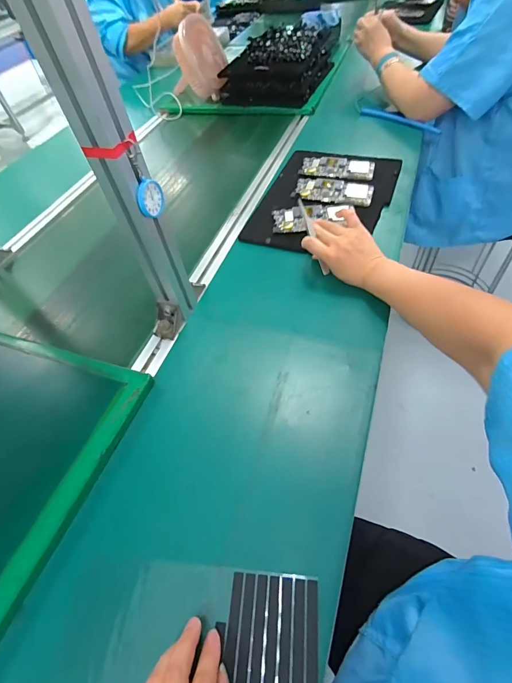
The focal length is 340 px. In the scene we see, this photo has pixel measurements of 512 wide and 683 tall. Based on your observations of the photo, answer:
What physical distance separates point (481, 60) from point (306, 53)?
0.417m

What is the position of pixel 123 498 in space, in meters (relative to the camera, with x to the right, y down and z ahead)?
(-0.149, 0.177, 0.381)

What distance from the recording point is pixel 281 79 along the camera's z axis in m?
0.876

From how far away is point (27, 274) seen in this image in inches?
27.58

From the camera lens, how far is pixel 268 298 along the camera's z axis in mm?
560

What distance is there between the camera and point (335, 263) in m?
0.510

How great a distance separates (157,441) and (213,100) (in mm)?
984

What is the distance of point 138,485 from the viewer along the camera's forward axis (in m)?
0.390

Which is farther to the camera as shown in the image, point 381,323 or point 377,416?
point 377,416

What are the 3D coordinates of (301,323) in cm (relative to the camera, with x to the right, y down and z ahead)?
(7.0, -2.8, 51.7)

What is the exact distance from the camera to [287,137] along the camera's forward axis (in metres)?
0.846

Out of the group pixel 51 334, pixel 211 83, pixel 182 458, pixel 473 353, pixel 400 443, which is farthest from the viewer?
pixel 400 443

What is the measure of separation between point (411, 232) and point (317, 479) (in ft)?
2.893

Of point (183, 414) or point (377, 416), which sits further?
point (377, 416)

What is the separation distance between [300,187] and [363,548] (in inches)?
25.83

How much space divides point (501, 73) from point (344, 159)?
1.115 feet

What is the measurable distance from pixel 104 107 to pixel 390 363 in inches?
42.27

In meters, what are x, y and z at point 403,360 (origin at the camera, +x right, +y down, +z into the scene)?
(0.495, 0.064, 1.122)

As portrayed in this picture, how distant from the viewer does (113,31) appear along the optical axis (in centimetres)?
115.4

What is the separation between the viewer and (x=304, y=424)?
41.9 centimetres

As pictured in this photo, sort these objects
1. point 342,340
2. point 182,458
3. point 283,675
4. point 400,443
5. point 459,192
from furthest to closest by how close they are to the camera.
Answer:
point 400,443 → point 459,192 → point 342,340 → point 182,458 → point 283,675

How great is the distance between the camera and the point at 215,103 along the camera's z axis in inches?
38.68

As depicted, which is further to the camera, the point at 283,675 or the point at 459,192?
the point at 459,192
